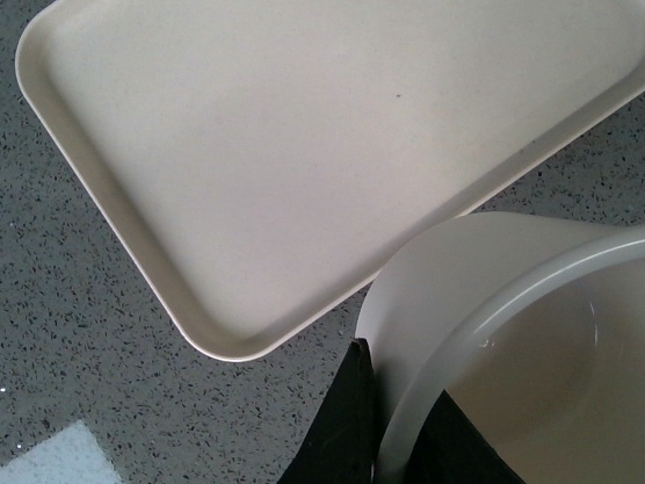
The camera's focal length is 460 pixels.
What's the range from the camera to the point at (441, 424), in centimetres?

I'd say 7.0 cm.

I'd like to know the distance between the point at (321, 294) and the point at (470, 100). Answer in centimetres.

Looks like 12.7 cm.

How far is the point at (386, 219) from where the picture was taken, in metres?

Its depth is about 0.236 m.

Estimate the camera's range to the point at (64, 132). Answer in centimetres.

Estimated at 25.4 cm.

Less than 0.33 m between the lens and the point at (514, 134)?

yes

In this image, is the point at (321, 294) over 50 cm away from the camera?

no

